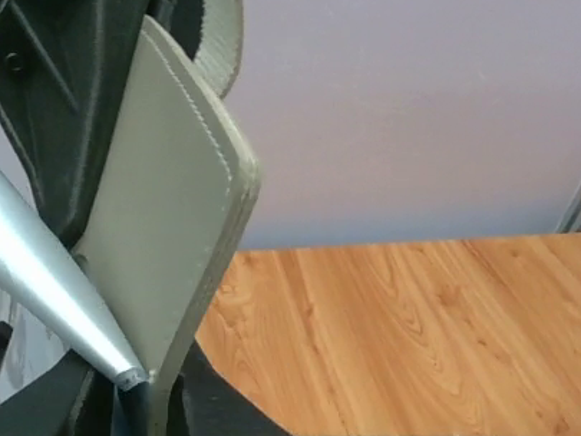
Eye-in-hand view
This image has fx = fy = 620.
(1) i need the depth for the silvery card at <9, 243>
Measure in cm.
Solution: 11.2 cm.
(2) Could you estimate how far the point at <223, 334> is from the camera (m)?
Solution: 0.680 m.
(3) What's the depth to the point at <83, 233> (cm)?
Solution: 14.5 cm.
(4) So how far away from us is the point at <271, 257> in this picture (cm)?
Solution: 79.4 cm.
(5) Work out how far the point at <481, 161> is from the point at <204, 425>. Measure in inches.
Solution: 31.8 in.
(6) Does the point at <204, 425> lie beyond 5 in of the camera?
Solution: No.
